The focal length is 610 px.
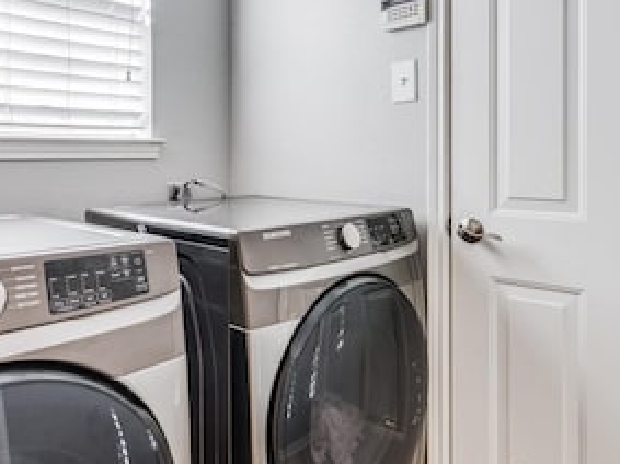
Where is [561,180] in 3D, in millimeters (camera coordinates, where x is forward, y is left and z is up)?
(1599, -628, 139)

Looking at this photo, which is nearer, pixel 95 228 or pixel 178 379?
pixel 178 379

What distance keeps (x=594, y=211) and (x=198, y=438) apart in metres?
1.08

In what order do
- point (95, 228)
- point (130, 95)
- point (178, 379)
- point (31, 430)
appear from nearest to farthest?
point (31, 430) → point (178, 379) → point (95, 228) → point (130, 95)

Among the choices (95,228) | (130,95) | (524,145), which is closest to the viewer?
(95,228)

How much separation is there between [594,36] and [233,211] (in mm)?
1044

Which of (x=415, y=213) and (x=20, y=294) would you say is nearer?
(x=20, y=294)

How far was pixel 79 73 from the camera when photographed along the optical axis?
6.31 feet

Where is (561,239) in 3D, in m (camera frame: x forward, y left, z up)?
(1.61, -0.63, -0.01)

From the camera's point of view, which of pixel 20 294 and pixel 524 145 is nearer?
pixel 20 294

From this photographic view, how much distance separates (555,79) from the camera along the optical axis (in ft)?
5.19

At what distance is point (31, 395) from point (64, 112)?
4.11ft

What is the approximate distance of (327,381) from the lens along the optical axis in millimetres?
1468

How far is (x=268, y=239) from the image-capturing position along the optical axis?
53.1 inches

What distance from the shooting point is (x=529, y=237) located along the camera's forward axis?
1.67 meters

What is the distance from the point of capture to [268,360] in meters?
1.33

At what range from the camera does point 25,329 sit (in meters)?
0.90

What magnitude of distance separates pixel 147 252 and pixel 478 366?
108 centimetres

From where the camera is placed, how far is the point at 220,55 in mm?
2333

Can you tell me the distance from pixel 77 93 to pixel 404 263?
3.88ft

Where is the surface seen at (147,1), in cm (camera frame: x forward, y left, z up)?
(206, 59, 83)

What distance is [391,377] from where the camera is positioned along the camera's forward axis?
1682mm

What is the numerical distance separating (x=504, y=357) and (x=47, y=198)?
55.8 inches
